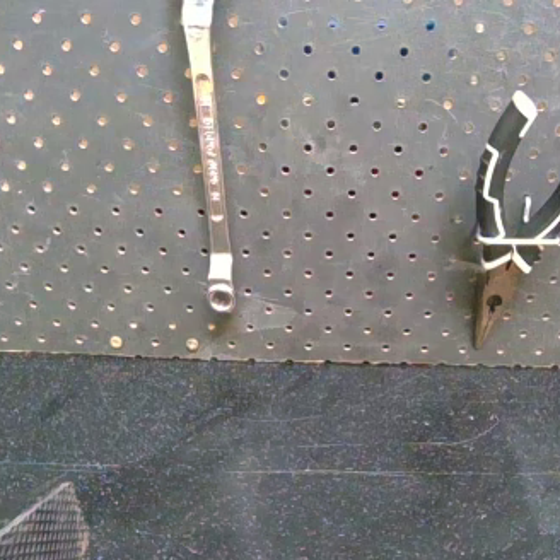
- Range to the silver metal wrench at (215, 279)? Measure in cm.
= 33.5
